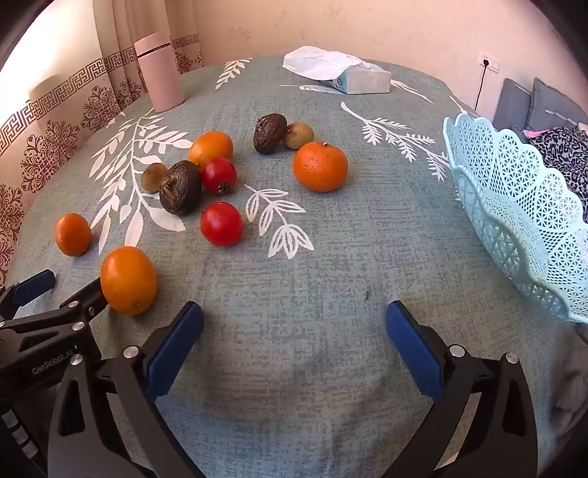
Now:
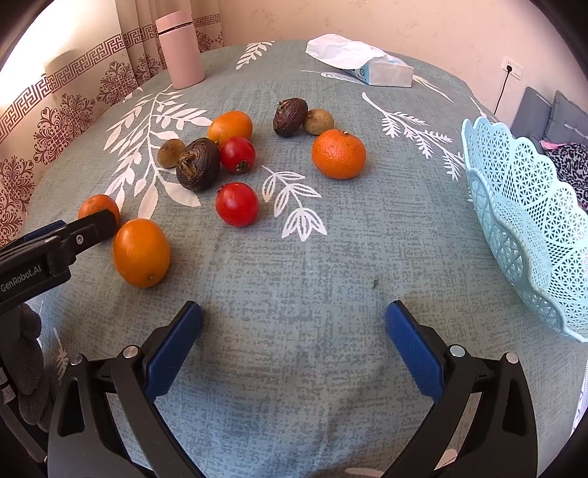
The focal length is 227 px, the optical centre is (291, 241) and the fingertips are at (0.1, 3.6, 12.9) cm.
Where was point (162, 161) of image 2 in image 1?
[145, 186]
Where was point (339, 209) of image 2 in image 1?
[325, 222]
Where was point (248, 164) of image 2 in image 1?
[230, 184]
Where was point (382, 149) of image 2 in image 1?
[364, 158]
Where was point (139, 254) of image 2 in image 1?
[126, 282]
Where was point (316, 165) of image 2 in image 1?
[298, 180]
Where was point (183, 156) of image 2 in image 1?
[164, 180]
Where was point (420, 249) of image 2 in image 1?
[411, 255]
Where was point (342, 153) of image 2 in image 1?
[323, 165]
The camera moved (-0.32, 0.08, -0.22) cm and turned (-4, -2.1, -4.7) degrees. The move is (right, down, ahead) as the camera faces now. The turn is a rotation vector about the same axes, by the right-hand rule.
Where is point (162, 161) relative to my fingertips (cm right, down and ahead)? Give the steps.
Same point in image 1: (145, 186)
Lens distortion: too large to triangulate
Depth by eye: about 16.9 cm
Right of the camera: about -11.5 cm
Down from the camera: about -7.1 cm
From the fingertips = (right, down, depth) - fingertips = (-11.5, -7.1, 16.9) - (0.1, 3.6, 12.9) = (-11.6, -10.7, 4.0) cm
Between the fingers? no
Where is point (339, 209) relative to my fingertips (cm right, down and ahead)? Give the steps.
Same point in image 1: (325, 222)
Lens distortion: small
Without the rotation = (325, 222) rotated by (4, 2.1, 4.7) degrees = (336, 209)
Shift in x = 336 - 339 = -3 px, too small to triangulate
Depth by eye: about 14.7 cm
Right of the camera = (x - centre x) * depth / focal length = (339 - 291) * 14.7 / 227 = 3.1 cm
Down from the camera = (y - centre y) * depth / focal length = (209 - 241) * 14.7 / 227 = -2.1 cm
From the fingertips = (right, down, depth) - fingertips = (3.1, -2.1, 14.7) - (0.1, 3.6, 12.9) = (3.0, -5.7, 1.8) cm
Between the fingers? no
